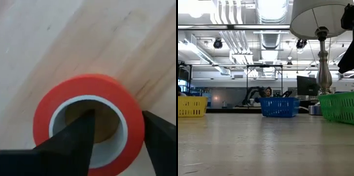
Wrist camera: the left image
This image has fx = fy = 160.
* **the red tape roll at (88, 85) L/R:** Left.
